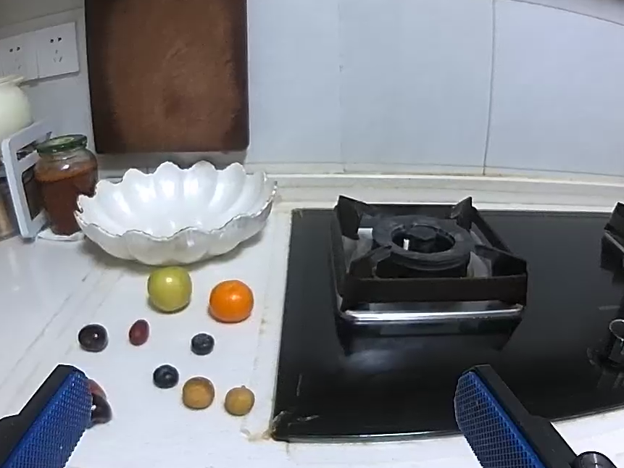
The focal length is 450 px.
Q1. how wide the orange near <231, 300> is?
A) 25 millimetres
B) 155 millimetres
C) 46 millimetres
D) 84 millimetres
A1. C

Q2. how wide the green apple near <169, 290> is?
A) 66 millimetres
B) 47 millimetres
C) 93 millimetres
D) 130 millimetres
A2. B

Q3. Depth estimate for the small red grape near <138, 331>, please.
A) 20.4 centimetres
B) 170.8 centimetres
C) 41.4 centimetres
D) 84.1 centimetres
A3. C

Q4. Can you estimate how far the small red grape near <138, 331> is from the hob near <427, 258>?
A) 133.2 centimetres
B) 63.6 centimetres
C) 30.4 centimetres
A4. C

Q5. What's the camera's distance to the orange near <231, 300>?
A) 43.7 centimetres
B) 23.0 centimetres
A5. A

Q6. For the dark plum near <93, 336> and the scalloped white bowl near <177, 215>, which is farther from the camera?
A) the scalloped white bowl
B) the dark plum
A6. A

